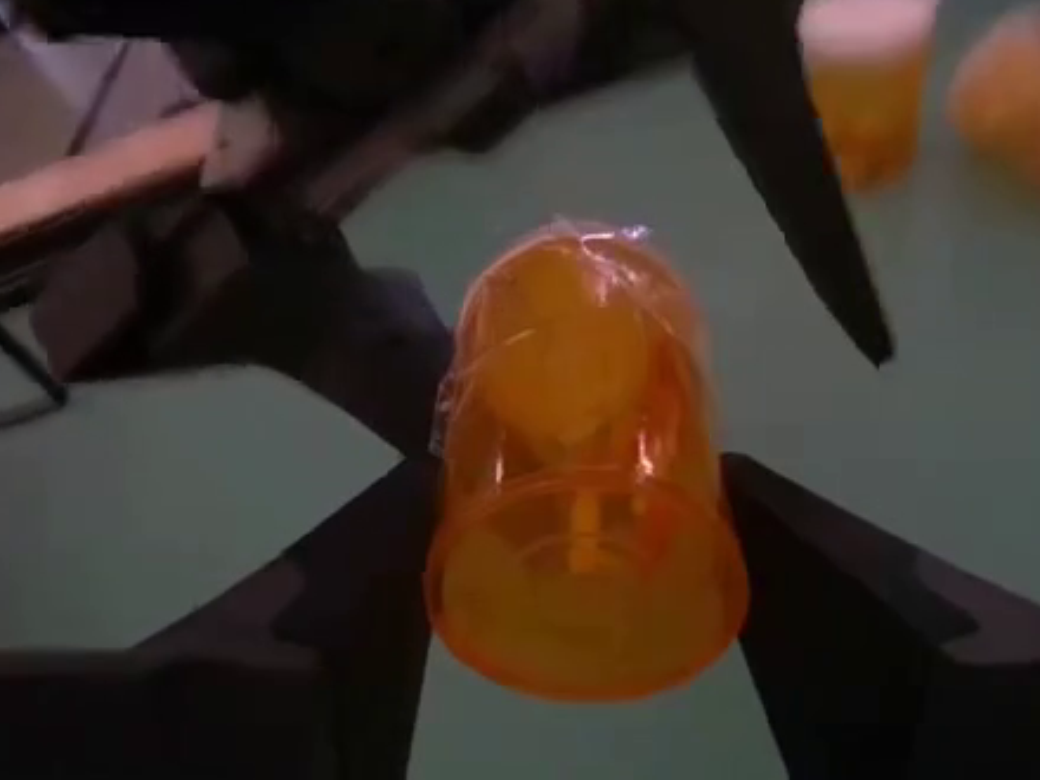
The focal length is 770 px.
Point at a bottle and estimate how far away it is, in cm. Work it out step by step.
Location: (587, 577)
Edges: (446, 488), (711, 442)
Size in pixels = √((711 − 446)² + (488 − 442)²) = 269 px
Physical size ≈ 3.4 cm
Distance = focal length × physical size / size in pixels = 770 × 3.4 / 269 = 9.7 cm
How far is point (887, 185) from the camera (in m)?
0.303
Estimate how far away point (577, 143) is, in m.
0.375
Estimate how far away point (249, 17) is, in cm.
11.2
